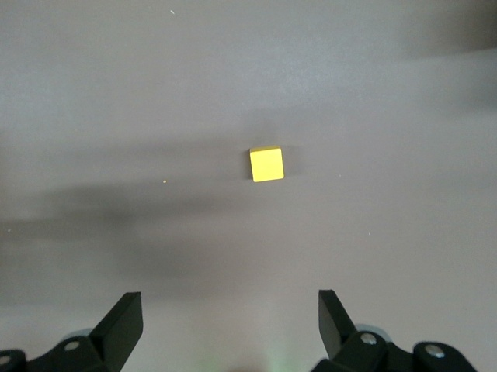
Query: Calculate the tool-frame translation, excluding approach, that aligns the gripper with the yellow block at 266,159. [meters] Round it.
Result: The alignment correction needed for the yellow block at 266,159 in the gripper's own frame is 0.04 meters to the right and 0.07 meters up.
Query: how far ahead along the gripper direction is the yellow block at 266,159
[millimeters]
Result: Around 328 millimeters to go.
